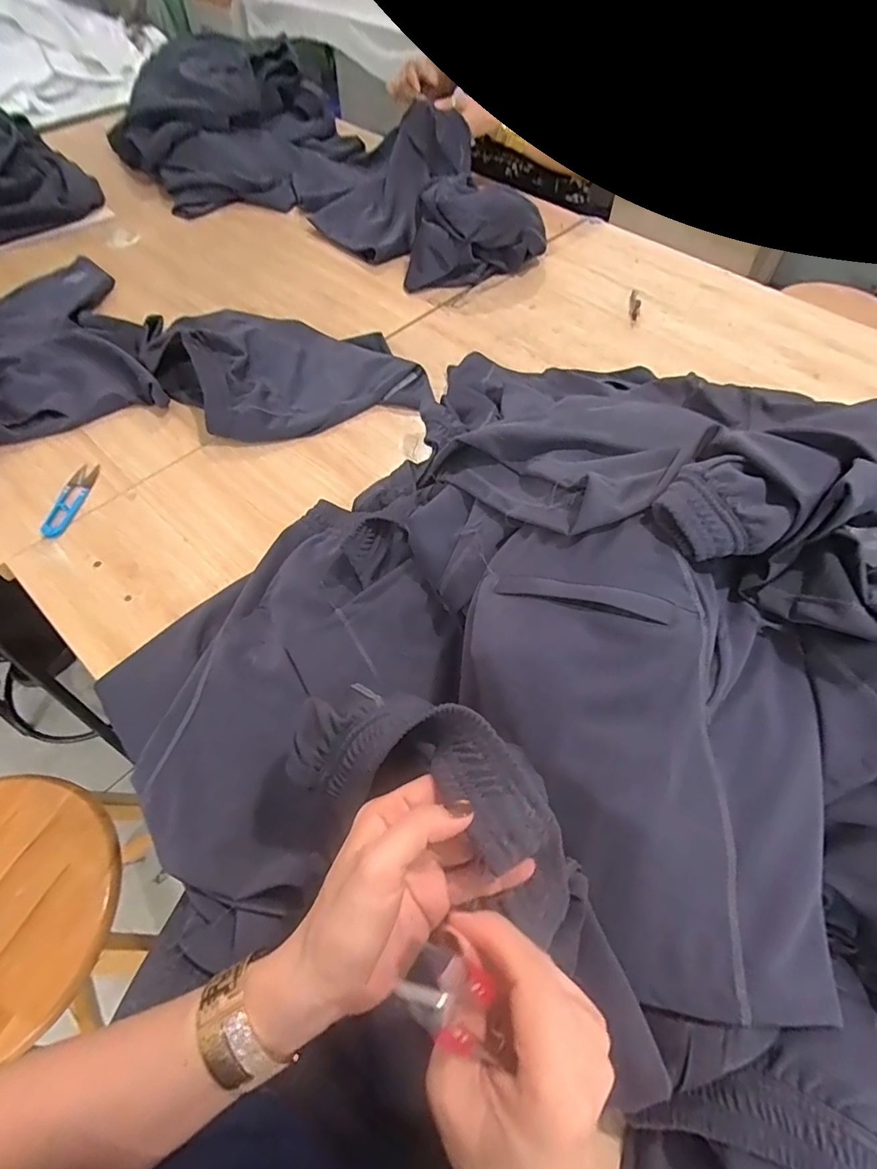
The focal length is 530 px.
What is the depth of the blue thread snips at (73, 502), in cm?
65.9
